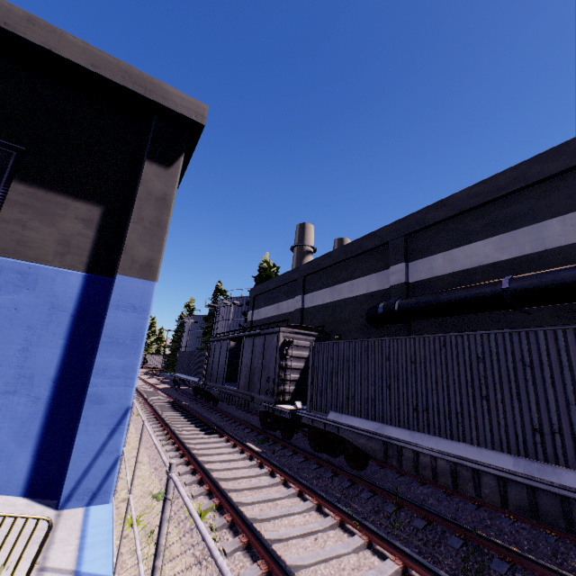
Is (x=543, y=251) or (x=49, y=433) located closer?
(x=49, y=433)

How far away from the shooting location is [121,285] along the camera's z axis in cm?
719

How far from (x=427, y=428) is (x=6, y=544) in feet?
27.0

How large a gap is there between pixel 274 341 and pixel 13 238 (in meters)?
9.74

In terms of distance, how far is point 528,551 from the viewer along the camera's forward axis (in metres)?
5.52

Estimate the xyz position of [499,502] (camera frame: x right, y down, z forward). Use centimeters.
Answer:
(401, 408, 548)

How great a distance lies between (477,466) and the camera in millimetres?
5785

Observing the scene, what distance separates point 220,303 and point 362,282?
2753 centimetres

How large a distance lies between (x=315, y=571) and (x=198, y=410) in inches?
661

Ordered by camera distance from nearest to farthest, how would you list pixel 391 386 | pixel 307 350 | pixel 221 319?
pixel 391 386
pixel 307 350
pixel 221 319

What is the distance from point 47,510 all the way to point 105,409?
77.0 inches

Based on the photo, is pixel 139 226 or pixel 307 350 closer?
pixel 139 226

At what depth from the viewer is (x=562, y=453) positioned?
4938mm

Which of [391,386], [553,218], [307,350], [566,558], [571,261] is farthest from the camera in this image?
[307,350]

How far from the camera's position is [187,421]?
1521 cm

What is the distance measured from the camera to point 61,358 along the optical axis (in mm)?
6691

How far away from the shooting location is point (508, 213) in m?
10.8

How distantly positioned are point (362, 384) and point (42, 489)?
8.19 metres

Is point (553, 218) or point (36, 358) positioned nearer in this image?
point (36, 358)

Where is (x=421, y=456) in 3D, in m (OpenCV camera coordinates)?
(3.20, 4.05, 6.91)

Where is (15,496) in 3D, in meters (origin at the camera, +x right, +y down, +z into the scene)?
(-5.56, 4.26, 5.88)

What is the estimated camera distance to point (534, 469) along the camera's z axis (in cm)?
512

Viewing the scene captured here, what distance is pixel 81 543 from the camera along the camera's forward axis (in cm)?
487
